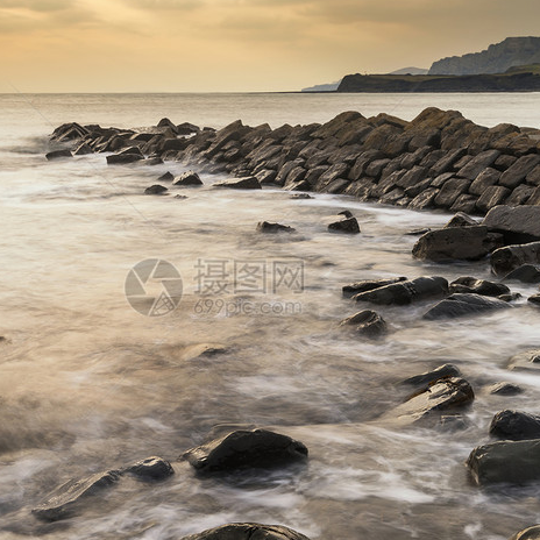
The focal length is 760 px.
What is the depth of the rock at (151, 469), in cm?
395.9
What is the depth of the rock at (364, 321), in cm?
651.2
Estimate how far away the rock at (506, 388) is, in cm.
496.1
